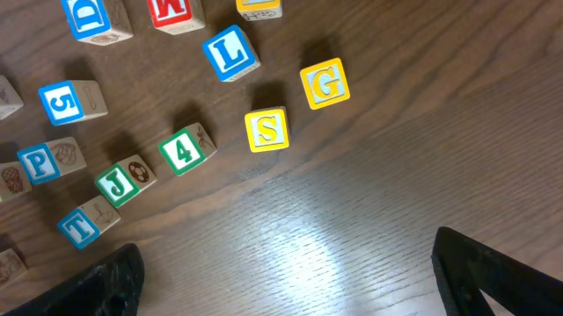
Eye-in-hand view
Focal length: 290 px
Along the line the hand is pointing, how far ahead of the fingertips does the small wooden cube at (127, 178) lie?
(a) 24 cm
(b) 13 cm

b

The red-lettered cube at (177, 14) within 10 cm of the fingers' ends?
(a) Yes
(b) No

b

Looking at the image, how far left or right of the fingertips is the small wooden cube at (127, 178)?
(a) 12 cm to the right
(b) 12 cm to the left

b

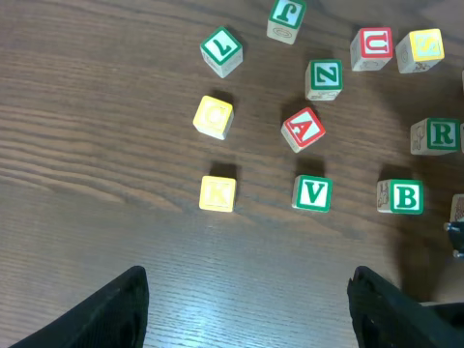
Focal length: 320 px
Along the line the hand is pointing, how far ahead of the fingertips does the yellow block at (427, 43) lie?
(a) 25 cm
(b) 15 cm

a

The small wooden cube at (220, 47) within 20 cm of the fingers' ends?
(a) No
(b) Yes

a

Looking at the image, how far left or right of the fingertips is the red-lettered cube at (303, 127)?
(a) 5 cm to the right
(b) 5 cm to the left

a

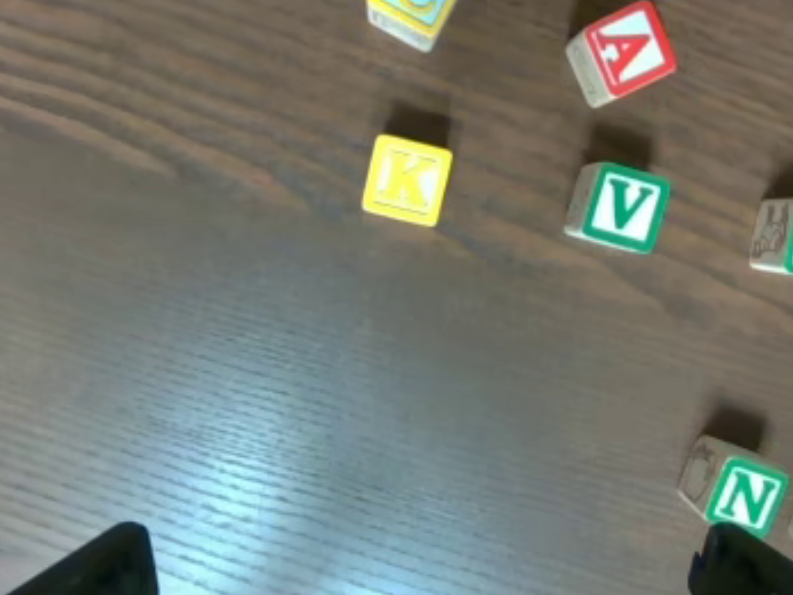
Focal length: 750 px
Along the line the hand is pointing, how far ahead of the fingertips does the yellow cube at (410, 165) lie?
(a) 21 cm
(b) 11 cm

a

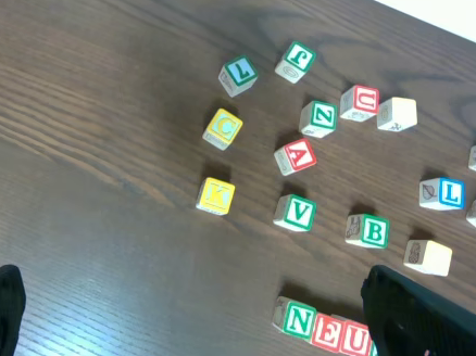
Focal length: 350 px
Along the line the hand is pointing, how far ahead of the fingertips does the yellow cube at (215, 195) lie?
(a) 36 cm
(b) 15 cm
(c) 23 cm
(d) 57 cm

c

